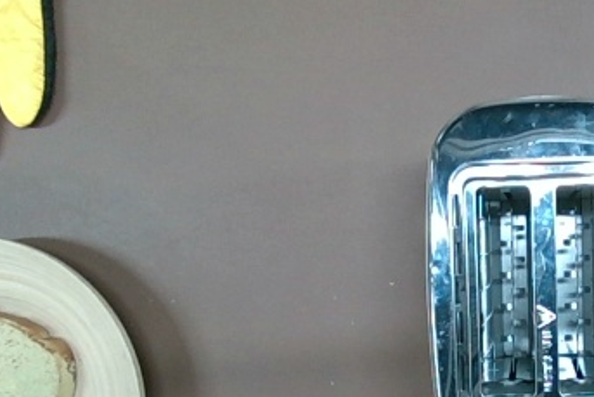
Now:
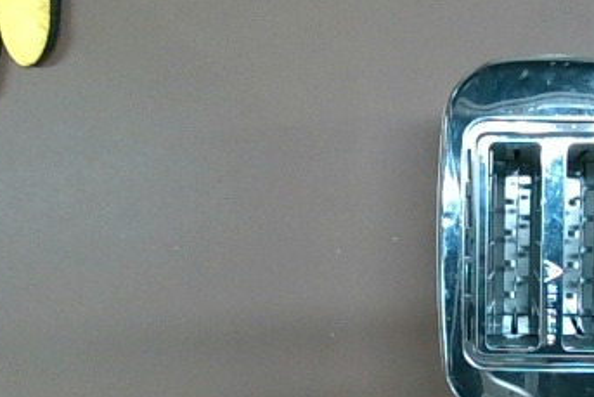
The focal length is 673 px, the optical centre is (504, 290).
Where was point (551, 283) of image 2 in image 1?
[545, 329]
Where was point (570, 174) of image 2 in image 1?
[564, 213]
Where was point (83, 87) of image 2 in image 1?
[78, 145]
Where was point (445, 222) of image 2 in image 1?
[435, 271]
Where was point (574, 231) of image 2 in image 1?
[570, 270]
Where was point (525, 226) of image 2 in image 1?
[522, 267]
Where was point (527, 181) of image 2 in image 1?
[521, 221]
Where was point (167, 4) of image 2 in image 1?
[158, 60]
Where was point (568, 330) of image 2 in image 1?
[567, 374]
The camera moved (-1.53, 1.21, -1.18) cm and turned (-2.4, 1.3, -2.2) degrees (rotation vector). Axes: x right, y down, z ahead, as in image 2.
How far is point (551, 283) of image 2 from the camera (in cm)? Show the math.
Match in image 1: (545, 329)
Lens distortion: small
With the camera's turn undone = (545, 329) rotated by (2.4, -1.3, 2.2) degrees = (529, 302)
Shift in x = 529 - 551 = -22 px
Pixels from centre = 529 - 504 = 25 px
Depth = (focal length * move right - pixels from centre * move ahead) / shift = (673 * (-1.53) - 25 * (-1.18)) / (-22) = (-1029.69 - (-29.5)) / (-22) = -1000.19 / (-22) = 45.5 cm
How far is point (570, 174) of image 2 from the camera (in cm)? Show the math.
Match in image 1: (564, 213)
Lens distortion: small
With the camera's turn undone = (564, 213) rotated by (2.4, -1.3, 2.2) degrees = (552, 187)
Shift in x = 552 - 570 = -18 px
Pixels from centre = 552 - 504 = 48 px
Depth = (focal length * move right - pixels from centre * move ahead) / shift = (673 * (-1.53) - 48 * (-1.18)) / (-18) = (-1029.69 - (-56.64)) / (-18) = -973.05 / (-18) = 54.1 cm
